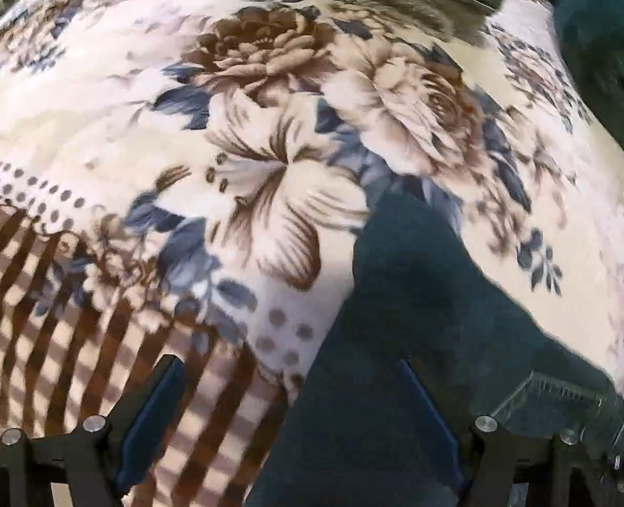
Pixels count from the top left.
Determine whether the floral blanket at x=234, y=136 or the point at x=355, y=47 is closer to the camera. -> the floral blanket at x=234, y=136
Is the point at x=433, y=191 nearer the camera than the point at x=370, y=329, or is it the reverse? -> the point at x=370, y=329
Need depth of the point at x=323, y=235 from the camera. -> about 20.8 centimeters
Check whether the point at x=84, y=463 lies at a greater depth than the point at x=175, y=331. Answer yes or no. -> no
What's the distance to the point at x=344, y=65 from the camera position? -> about 26.1 centimeters
Say how far the floral blanket at x=234, y=136 is from the point at x=84, y=463. -> about 21.9 centimeters
